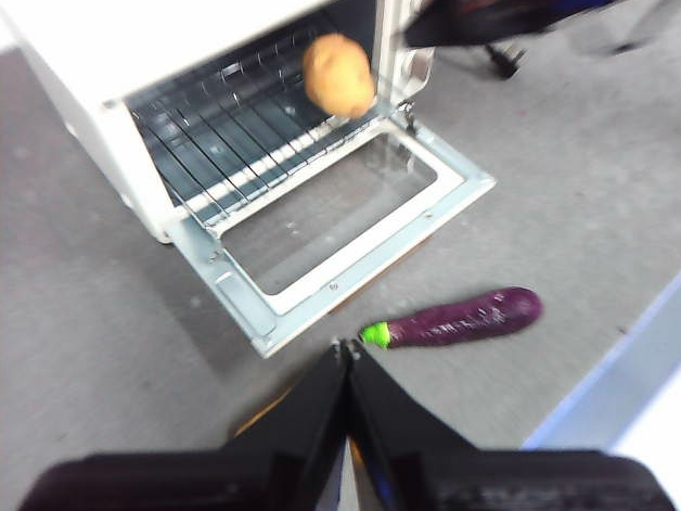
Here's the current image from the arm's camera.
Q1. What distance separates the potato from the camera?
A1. 474 mm

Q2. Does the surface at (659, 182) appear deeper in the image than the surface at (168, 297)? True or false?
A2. true

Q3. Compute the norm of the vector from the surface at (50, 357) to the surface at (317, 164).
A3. 307 mm

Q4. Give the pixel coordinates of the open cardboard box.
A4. can't see any open cardboard box

